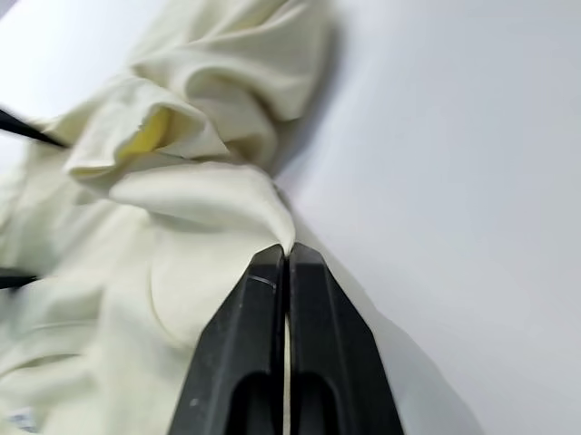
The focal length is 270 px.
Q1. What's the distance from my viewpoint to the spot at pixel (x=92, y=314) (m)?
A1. Approximately 0.154 m

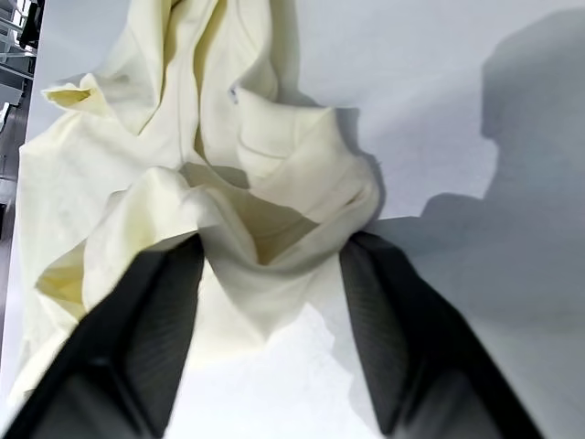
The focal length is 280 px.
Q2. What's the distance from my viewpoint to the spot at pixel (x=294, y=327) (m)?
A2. Approximately 0.107 m

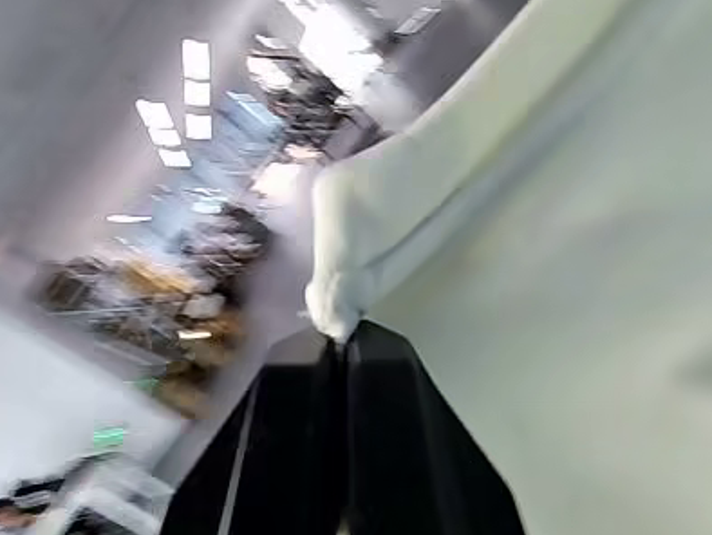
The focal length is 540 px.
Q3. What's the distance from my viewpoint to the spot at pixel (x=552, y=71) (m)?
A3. Approximately 0.103 m

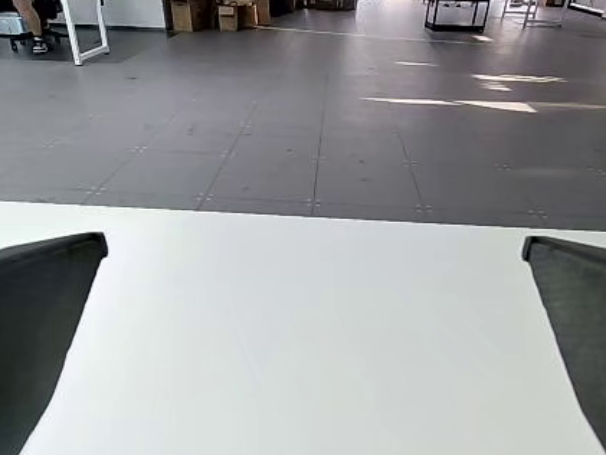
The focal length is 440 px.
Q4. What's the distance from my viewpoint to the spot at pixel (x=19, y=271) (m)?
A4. Approximately 0.074 m

